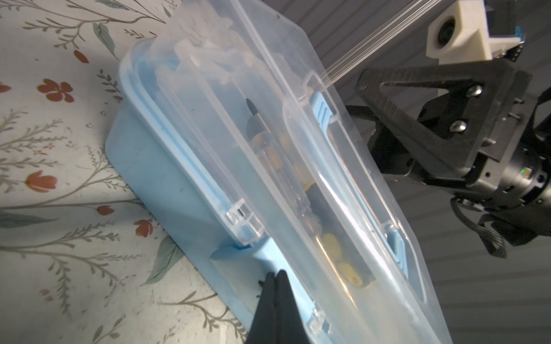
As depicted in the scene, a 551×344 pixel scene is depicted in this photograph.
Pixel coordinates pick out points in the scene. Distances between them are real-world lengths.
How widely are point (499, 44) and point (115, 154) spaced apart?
0.284 metres

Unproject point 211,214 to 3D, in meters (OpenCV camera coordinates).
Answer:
(-0.033, 0.021, 0.101)

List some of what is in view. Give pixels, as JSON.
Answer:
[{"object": "clear-handled screwdriver", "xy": [268, 155]}]

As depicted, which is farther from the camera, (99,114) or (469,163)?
(99,114)

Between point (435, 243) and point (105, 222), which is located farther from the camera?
point (435, 243)

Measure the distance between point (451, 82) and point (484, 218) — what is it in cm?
12.9

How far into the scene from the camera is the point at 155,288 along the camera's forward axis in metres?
0.126

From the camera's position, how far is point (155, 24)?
0.221 meters

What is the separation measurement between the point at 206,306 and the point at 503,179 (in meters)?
0.234

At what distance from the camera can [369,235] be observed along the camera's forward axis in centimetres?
9.3

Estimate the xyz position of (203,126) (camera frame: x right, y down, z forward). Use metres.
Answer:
(-0.032, -0.019, 0.087)

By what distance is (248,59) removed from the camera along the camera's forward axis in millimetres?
91

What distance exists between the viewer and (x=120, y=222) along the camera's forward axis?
125 millimetres

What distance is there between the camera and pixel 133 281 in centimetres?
11.9

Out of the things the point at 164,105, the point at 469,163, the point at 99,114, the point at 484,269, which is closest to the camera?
the point at 164,105

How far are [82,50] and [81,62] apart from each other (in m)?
0.012

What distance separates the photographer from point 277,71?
87mm

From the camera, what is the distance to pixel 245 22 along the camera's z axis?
0.295 ft
